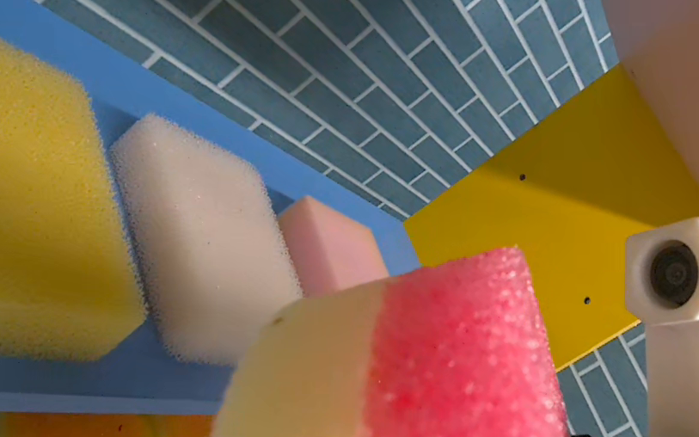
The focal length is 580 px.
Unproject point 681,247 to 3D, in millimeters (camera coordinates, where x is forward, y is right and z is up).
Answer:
(156, 98, -7)

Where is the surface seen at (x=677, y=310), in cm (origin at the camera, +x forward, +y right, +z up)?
(15.2, 9.6, -2.5)

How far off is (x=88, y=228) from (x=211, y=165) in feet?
0.305

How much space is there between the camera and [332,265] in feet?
1.171

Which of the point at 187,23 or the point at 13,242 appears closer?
the point at 13,242

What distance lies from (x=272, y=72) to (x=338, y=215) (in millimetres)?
318

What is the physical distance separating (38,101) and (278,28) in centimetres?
40.5

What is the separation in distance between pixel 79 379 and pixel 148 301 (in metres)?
0.048

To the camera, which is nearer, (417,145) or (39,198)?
(39,198)

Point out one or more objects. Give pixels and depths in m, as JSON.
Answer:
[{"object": "pale pink block", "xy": [331, 243], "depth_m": 0.371}, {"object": "cream block", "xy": [206, 238], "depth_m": 0.284}]

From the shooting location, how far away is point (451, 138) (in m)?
0.833

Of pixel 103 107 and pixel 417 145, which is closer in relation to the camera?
pixel 103 107

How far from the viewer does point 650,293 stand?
16.1 centimetres

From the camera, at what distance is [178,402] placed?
257 millimetres

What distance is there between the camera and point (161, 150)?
301 millimetres

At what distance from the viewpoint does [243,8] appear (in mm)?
613

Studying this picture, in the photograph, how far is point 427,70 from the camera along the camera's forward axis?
727mm

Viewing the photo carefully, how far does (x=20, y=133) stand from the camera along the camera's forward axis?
242 mm
